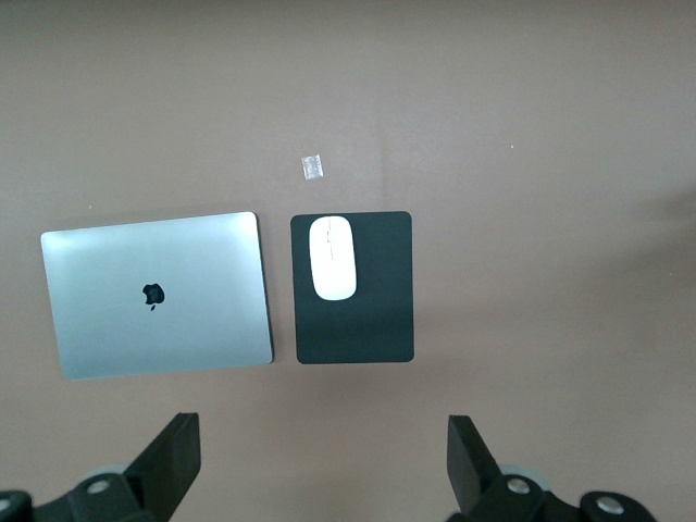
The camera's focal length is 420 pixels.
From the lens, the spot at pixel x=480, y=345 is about 58.0 cm away.
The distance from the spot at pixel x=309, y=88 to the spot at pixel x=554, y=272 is 40.9 cm.
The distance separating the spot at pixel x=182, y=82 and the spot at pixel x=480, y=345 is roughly 53.9 cm.
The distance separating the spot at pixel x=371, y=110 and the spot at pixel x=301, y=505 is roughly 56.7 cm.
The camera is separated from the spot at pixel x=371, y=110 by 55.5 cm.
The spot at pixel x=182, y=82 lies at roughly 56.1 cm from the camera.
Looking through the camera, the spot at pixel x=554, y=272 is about 56.6 cm away.
